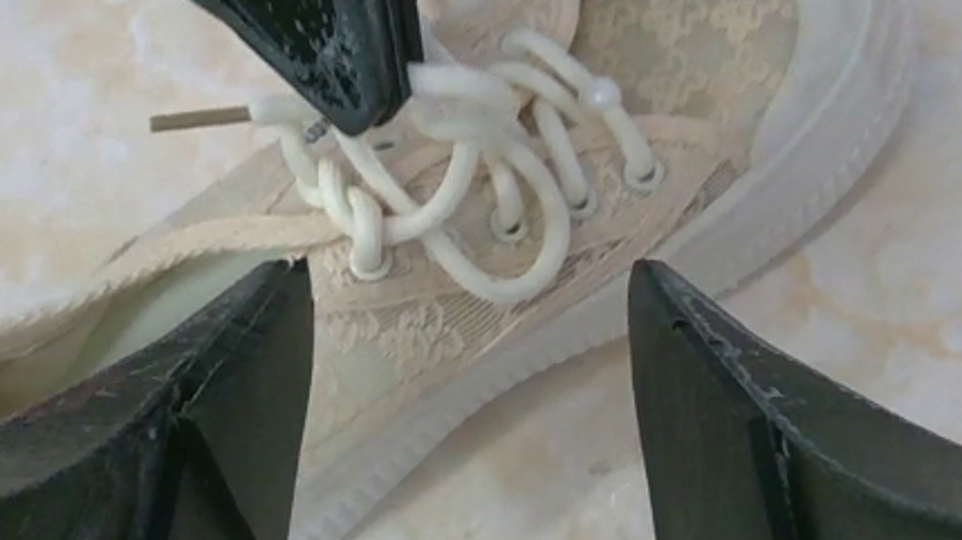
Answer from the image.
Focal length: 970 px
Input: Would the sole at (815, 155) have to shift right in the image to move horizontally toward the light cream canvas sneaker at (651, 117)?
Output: no
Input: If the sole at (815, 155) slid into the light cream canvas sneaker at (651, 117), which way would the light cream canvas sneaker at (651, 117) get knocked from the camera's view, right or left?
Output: left
